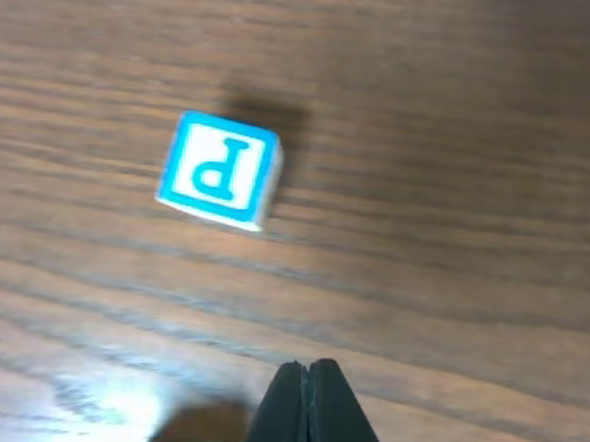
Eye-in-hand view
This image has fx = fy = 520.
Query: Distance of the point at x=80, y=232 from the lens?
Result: 187 mm.
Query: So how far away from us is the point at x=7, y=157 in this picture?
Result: 191 mm.
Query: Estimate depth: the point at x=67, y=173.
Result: 189 mm.
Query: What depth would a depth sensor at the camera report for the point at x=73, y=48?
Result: 194 mm.
